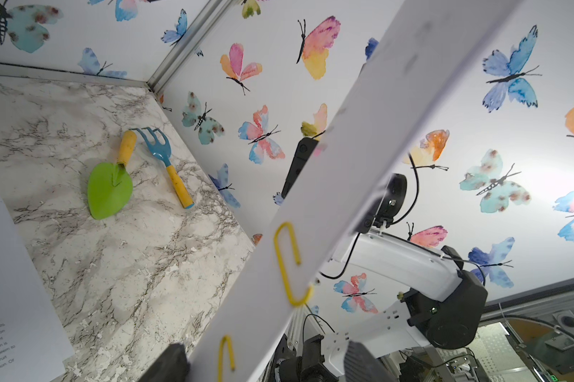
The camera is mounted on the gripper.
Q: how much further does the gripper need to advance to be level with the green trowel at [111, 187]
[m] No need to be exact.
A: Approximately 0.34 m.
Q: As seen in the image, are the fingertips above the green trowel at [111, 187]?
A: No.
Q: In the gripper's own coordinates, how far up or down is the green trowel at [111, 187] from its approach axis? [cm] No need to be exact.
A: Down: 6 cm.
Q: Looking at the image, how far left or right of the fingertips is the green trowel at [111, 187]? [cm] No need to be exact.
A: Left: 26 cm.
